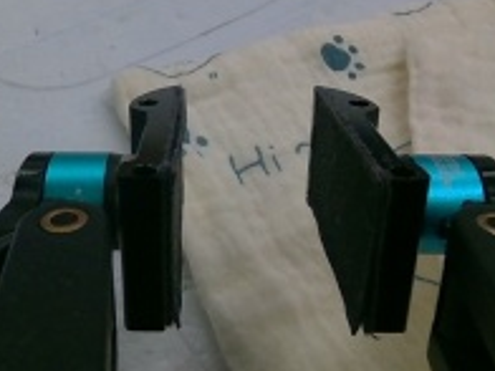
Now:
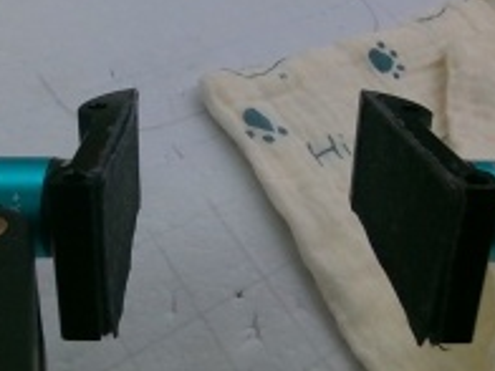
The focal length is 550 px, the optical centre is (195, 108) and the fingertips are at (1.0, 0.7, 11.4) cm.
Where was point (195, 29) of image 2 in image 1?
out of view
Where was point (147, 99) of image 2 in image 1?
[75, 55]
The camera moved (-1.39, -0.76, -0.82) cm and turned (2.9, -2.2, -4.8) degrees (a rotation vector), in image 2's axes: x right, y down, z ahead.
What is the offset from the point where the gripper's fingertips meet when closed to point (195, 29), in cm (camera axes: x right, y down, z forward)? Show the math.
Same point in image 1: out of view, so can't triangulate
Depth by eye: about 21.2 cm
Right of the camera = (x - centre x) * depth / focal length = (195 - 195) * 21.2 / 550 = 0.0 cm
Down from the camera = (y - centre y) * depth / focal length = (29 - 108) * 21.2 / 550 = -3.0 cm
Offset = (right, down, depth) - fingertips = (0.0, -3.0, 21.2) - (1.0, 0.7, 11.4) = (-1.0, -3.7, 9.8) cm
Is that point where the fingertips would close? no
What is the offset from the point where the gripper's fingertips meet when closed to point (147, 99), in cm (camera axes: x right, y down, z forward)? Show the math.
Same point in image 1: (75, 55)
Lens distortion: small
With the camera's turn undone = (75, 55) rotated by (-2.9, 2.2, 4.8) degrees = (101, 74)
Disparity in x = 101 - 147 = -46 px
Pixels from centre = 101 - 195 = -94 px
Depth = (focal length * move right - pixels from centre * move ahead) / disparity = (550 * (-1.39) - (-94) * (-0.82)) / (-46) = (-764.5 - 77.08) / (-46) = -841.58 / (-46) = 18.3 cm
Right of the camera = (x - centre x) * depth / focal length = (147 - 195) * 18.3 / 550 = -1.6 cm
Down from the camera = (y - centre y) * depth / focal length = (99 - 108) * 18.3 / 550 = -0.3 cm
Offset = (right, down, depth) - fingertips = (-1.6, -0.3, 18.3) - (1.0, 0.7, 11.4) = (-2.6, -1.0, 6.9) cm
Is that point where the fingertips would close? no
